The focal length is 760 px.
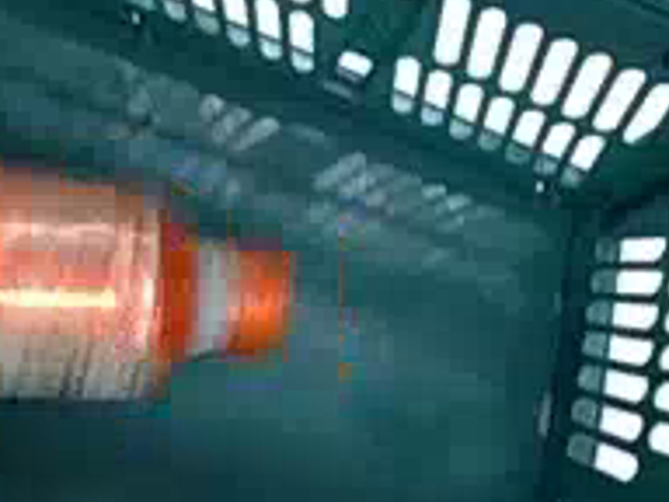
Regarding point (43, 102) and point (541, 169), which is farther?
point (541, 169)

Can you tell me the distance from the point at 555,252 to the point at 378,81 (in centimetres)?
10.8

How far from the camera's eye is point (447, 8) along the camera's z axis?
0.837ft

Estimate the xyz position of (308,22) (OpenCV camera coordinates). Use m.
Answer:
(-0.010, -0.083, 0.277)

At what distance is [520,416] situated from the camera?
1.008 ft

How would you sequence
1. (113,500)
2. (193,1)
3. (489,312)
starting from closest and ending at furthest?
(113,500)
(193,1)
(489,312)

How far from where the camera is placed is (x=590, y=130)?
0.29 m

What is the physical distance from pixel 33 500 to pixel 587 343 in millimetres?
216

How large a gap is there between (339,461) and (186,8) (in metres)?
0.18

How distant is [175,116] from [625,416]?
200mm

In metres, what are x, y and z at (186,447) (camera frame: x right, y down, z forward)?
(-0.053, 0.071, 0.264)

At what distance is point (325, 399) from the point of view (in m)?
0.28

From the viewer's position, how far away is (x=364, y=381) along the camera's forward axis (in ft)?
0.96

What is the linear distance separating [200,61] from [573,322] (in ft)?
0.61

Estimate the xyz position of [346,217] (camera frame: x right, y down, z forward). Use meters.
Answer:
(0.004, -0.013, 0.309)

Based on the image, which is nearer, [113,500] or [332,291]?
[113,500]

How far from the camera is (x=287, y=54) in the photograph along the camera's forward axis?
0.30 m

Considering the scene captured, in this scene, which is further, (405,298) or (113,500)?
(405,298)

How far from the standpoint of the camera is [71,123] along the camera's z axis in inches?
11.19

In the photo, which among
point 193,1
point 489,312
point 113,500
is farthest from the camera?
point 489,312

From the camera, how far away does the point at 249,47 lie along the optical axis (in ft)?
0.97

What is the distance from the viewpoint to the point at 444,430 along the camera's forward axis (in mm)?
296
